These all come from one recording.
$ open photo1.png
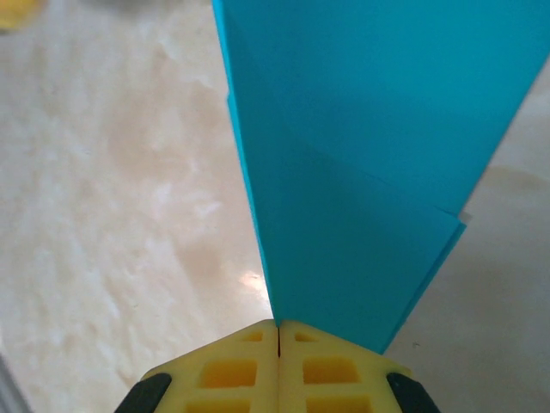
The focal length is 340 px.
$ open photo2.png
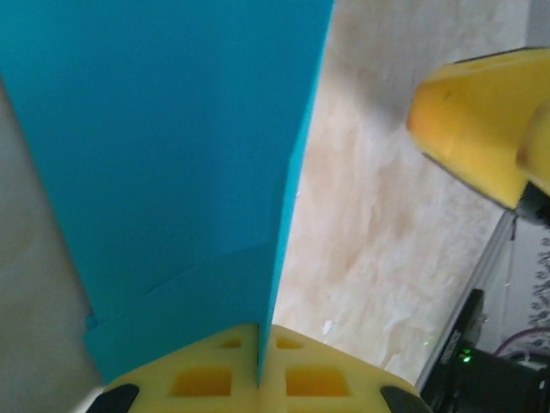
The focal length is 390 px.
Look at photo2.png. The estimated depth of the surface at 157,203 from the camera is 9.0 cm.
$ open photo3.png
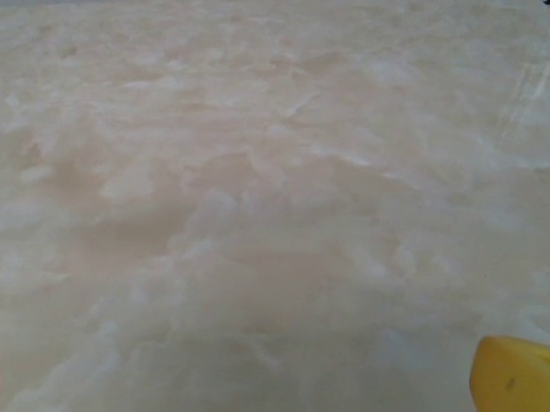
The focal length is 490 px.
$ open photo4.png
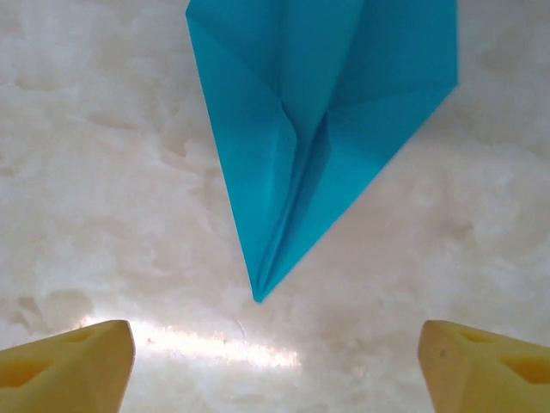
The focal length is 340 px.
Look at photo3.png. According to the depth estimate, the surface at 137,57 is 33.7 cm from the camera.
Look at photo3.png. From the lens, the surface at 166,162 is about 26.4 cm away.
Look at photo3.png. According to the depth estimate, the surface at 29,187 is 24.9 cm from the camera.
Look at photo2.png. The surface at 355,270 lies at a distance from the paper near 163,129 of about 12.7 cm.
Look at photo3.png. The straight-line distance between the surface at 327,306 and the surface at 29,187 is 16.7 cm.
